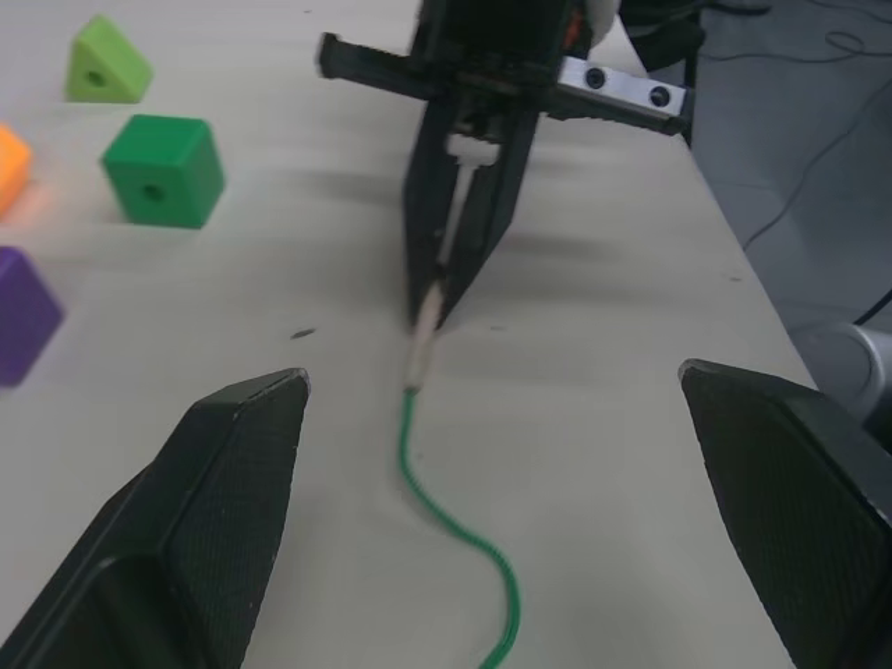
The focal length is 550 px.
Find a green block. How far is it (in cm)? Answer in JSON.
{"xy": [162, 163], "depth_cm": 18.3}
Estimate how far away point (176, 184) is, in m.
0.19
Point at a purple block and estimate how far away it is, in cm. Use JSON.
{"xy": [29, 310], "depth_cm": 15.8}
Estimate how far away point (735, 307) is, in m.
0.20
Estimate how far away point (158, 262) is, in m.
0.19
